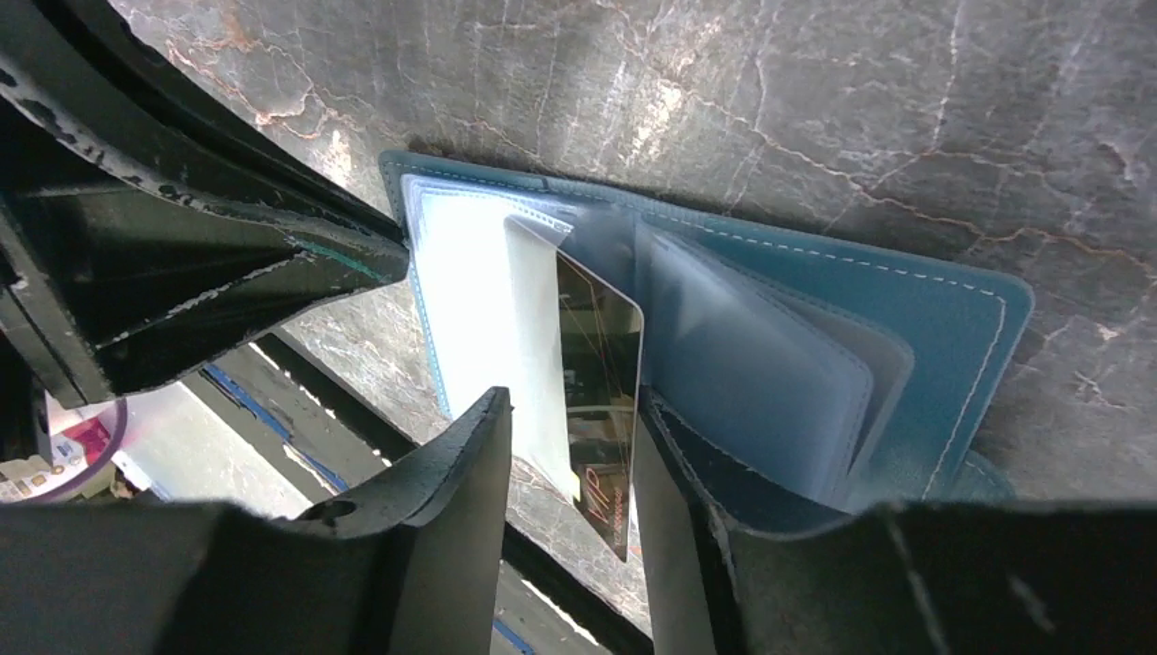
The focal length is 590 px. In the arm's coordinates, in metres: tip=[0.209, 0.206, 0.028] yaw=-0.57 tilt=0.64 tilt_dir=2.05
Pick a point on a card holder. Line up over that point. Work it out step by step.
Card holder: pixel (913, 319)
Spot straight below the gripper: (577, 391)
Offset right in the image: about 0.066 m
Offset up in the image: about 0.035 m
Image right, in the arm's axes = (cos(yaw), sin(yaw)) = (cos(-0.57), sin(-0.57)) = (0.842, -0.540)
Image up, in the arm's axes = (-sin(yaw), cos(yaw)) = (0.540, 0.842)
Move = offset right * image right + offset up * image up = 0.066 * (0.842, -0.540) + 0.035 * (0.540, 0.842) = (0.074, -0.006) m
Target = tip + move = (0.209, 0.206) + (0.074, -0.006) = (0.283, 0.200) m
Distance to move = sqrt(0.074^2 + (-0.006)^2) = 0.074 m
Already lined up (within 0.02 m)? 0.074 >= 0.02, so no
